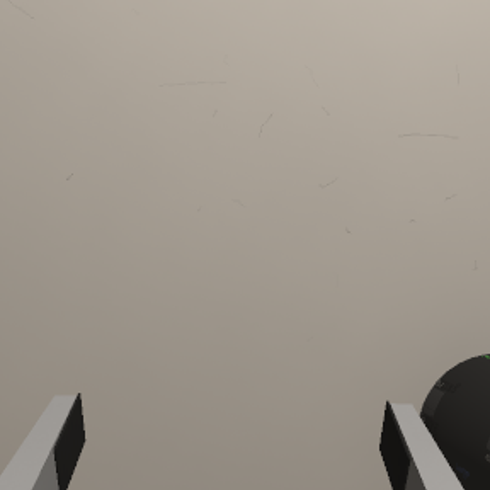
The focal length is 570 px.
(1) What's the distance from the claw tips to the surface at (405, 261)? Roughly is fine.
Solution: 0.13 m.
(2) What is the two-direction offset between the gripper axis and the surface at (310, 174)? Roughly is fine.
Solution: 0.03 m right / 0.05 m up.
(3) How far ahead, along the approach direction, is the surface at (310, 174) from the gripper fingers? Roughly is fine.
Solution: 0.12 m.
